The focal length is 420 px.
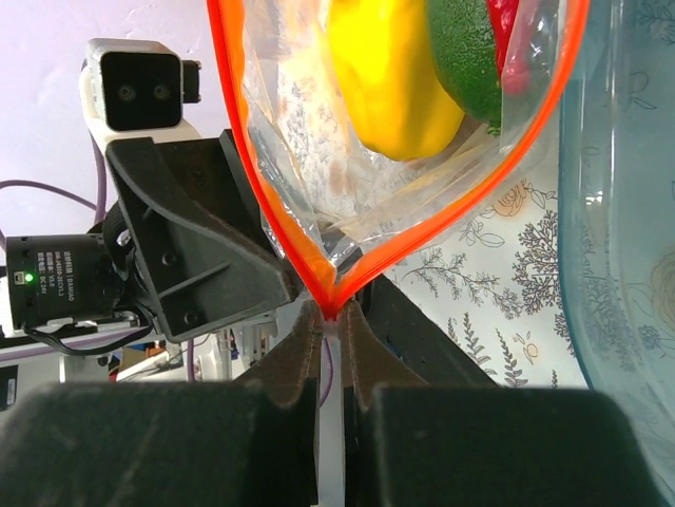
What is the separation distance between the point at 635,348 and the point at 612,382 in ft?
0.071

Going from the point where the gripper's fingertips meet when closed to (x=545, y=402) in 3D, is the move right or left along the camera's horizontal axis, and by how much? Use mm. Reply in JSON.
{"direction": "right", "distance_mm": 18}

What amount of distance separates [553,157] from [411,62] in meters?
0.086

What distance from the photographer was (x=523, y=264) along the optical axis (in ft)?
0.758

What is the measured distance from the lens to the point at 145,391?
1.34 inches

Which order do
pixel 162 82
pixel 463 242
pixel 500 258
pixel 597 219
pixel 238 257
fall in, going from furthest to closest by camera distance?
pixel 463 242 > pixel 500 258 > pixel 162 82 > pixel 597 219 > pixel 238 257

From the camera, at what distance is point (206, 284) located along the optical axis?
18.5cm

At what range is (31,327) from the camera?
233mm

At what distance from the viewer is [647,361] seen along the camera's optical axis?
6.85 inches

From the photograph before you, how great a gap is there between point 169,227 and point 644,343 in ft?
0.709

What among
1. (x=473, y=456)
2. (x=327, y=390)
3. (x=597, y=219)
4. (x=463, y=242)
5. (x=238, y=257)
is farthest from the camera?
(x=327, y=390)

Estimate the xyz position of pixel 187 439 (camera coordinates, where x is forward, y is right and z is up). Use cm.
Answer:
(3.1, -1.1, -1.4)

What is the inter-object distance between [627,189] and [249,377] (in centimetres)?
17.7

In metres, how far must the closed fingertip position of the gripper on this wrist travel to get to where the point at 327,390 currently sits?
0.377

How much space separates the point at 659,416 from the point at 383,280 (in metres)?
0.239

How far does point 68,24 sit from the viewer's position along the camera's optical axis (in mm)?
545

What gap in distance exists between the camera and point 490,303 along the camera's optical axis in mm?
258

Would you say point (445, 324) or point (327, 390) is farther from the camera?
point (327, 390)

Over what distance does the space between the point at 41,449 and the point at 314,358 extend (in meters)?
0.066

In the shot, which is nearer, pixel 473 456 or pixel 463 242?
pixel 473 456

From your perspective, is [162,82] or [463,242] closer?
[162,82]

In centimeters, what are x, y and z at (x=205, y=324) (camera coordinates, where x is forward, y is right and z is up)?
(18.8, -6.0, -3.0)

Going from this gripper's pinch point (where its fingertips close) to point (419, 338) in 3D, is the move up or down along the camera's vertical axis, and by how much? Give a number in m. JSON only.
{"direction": "down", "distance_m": 0.048}

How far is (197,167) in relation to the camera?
0.207m

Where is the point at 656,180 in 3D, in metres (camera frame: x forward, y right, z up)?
(0.164, 0.127, 0.031)

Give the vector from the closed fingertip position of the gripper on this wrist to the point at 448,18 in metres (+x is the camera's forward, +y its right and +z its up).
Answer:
(0.020, 0.047, 0.118)

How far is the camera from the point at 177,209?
0.174 meters
